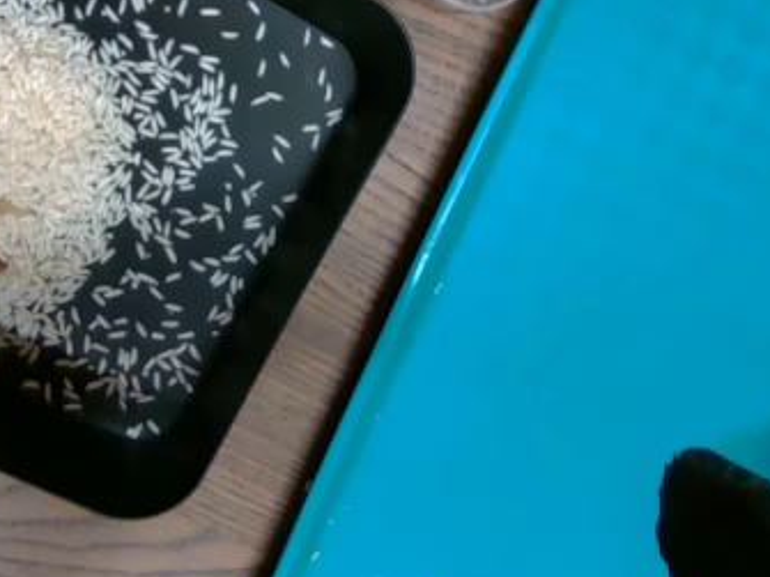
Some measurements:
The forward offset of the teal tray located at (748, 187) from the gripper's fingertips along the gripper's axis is 20.1 centimeters.
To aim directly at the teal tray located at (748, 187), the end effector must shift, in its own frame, down.
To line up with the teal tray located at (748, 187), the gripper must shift right.
